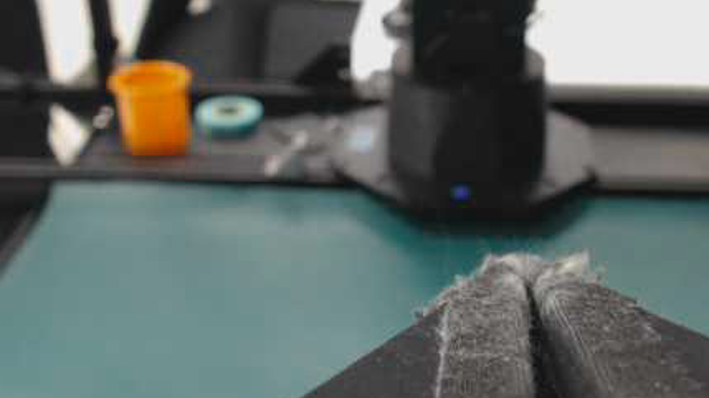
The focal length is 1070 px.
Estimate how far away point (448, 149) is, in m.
0.742
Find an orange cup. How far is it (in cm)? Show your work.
Pixel: (149, 108)
Edge pixels: (151, 61), (151, 156)
Size in the image = 156 - 61 = 95 px
Actual size ≈ 7.7 cm
Distance from the camera = focal length × actual size / size in the image = 1070 × 7.7 / 95 = 86.7 cm
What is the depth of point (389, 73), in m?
0.749
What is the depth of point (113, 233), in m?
0.748
